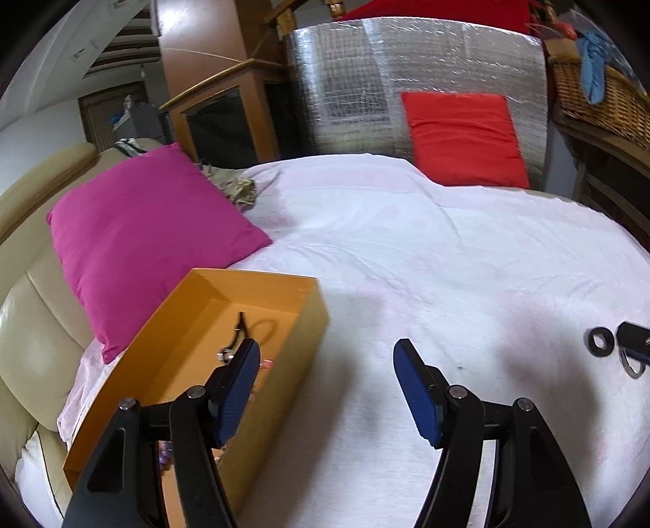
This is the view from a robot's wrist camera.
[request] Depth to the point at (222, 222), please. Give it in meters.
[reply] Estimated at 0.424 meters.
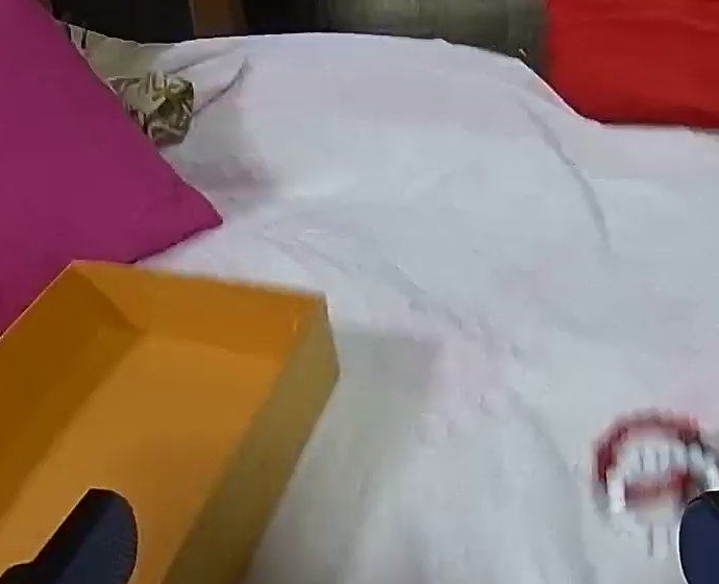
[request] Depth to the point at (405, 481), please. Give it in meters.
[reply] Estimated at 0.329 meters.
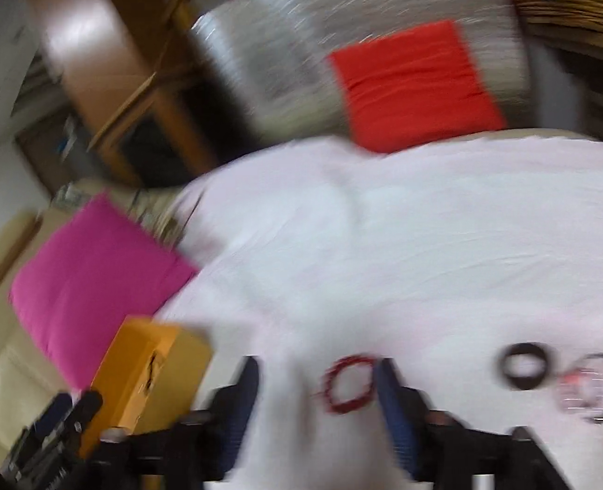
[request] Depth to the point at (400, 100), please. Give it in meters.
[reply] Estimated at 0.641 meters.
